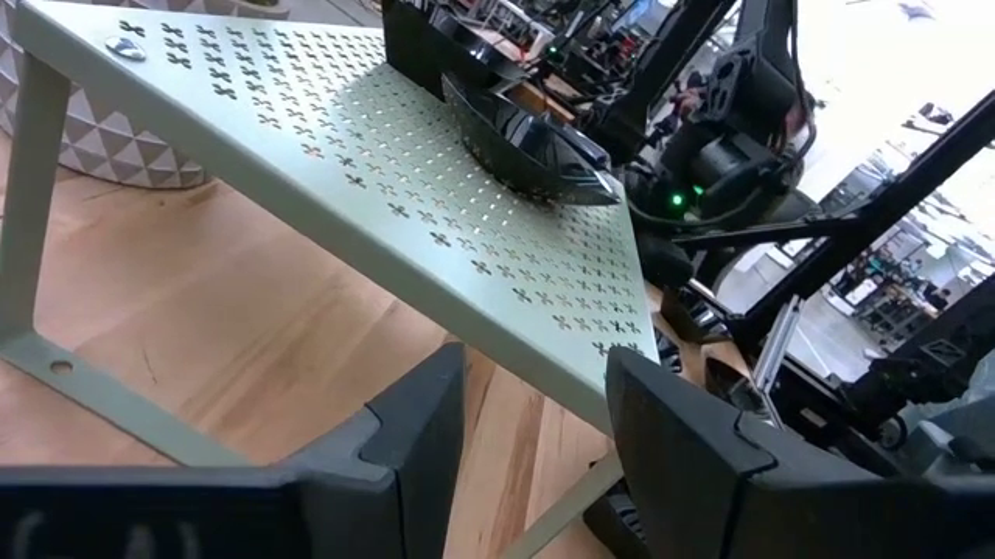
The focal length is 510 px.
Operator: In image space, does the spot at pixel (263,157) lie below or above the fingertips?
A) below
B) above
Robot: B
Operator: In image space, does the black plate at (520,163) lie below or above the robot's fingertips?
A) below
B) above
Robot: B
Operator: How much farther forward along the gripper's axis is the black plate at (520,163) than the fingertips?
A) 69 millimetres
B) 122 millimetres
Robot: B
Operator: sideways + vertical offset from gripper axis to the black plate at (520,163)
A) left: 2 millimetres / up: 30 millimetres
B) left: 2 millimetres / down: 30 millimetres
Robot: A
